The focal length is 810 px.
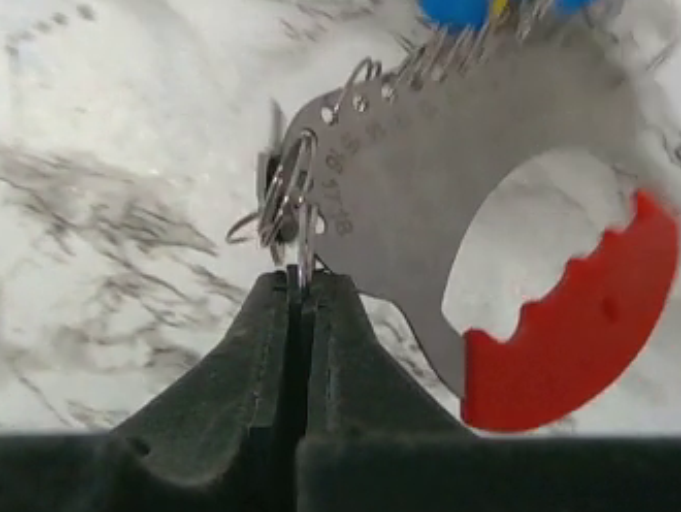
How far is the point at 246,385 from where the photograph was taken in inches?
3.61

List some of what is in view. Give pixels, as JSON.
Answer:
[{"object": "small wire keyring", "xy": [285, 190]}, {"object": "flat silvery metal tag", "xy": [455, 170]}]

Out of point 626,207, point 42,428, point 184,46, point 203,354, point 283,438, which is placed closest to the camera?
point 283,438

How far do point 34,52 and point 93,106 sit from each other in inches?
1.24

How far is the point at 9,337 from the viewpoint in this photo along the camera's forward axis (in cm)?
34.5

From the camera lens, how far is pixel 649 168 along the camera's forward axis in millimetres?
258

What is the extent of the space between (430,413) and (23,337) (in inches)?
11.65

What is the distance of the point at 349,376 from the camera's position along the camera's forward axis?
93 millimetres

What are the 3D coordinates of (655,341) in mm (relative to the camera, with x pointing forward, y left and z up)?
(274, -106, -29)

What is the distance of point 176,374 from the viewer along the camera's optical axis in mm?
328

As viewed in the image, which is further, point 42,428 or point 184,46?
point 42,428

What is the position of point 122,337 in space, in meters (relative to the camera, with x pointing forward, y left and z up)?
(0.330, 0.087, -0.032)

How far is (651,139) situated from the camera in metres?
0.255

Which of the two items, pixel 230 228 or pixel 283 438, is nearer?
pixel 283 438

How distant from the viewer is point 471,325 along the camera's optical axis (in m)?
0.289

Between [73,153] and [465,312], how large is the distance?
6.32 inches

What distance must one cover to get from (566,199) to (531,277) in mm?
30

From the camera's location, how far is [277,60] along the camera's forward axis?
0.279 m
